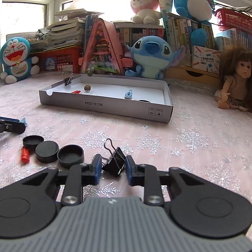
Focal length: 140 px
Operator: I'm checking: the red capsule at 25,155 further than 300mm from the camera? Reply YES or NO.
Robot: NO
Operator: Work out how far the red capsule at 25,155 is from the black binder clip at 115,161. Answer in mm.
Robot: Estimated: 118mm.
Operator: distance between the spot at pixel 91,136 and the spot at pixel 23,61? Answer in mm.
Robot: It comes to 664mm.
Operator: Tell me if the spot at pixel 157,5 is beyond 200mm from the camera. Reply YES or NO.
Robot: YES
Operator: Depth ordering question: the spot at pixel 127,64 in front of the black binder clip at 115,161 relative to the camera? Reply YES or NO.
Robot: NO
Operator: Work out which of the spot at pixel 96,113 and the spot at pixel 95,49 is closer to the camera.
Robot: The spot at pixel 96,113.
Operator: Tell me the distance between the camera and the spot at pixel 23,61. Answer in mm.
Robot: Approximately 544mm.
